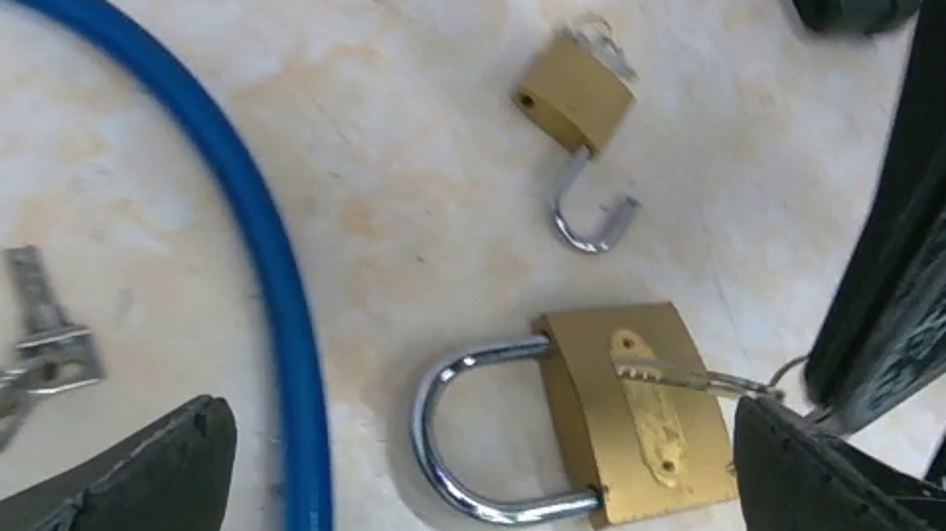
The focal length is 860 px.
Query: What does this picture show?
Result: Two brass-coloured padlocks, some keys, a blue tube or cable and some black objects lie on a pale mottled surface, with dark gripper fingers at the bottom edge.
Query: How far past the fingertips, in the pointing direction, is the padlock @ x=630, y=415, in mm? Reply in plain English.
Result: It's 59mm.
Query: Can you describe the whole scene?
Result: A large gold-coloured padlock lies near the bottom centre with a key resting across it, and a smaller padlock with its shackle open lies above it. A thick blue tube or cable curves down the left side, with silver-coloured metal keys at the far left. Long black objects are at the right, and two dark gripper fingers reach in from the bottom corners.
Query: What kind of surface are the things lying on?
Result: A pale cream, marble-patterned surface
Query: Are you pointing at the padlock @ x=630, y=415 closely enough that the miss is under 40mm?
Result: No
